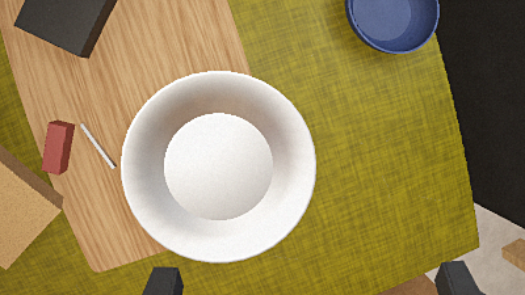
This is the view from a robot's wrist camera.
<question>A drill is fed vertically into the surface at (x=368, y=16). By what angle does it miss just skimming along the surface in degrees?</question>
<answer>90</answer>
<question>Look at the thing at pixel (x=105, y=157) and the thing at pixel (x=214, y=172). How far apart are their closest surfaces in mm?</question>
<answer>18</answer>
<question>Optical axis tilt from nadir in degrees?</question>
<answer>11</answer>
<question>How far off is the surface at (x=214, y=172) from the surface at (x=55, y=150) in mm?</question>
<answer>181</answer>
